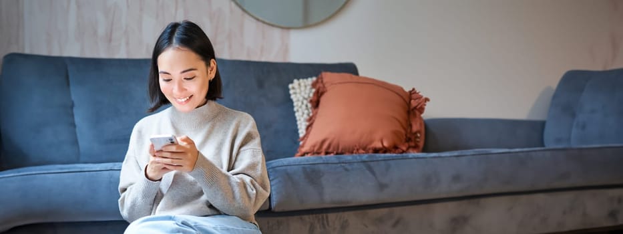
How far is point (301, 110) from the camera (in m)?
2.348
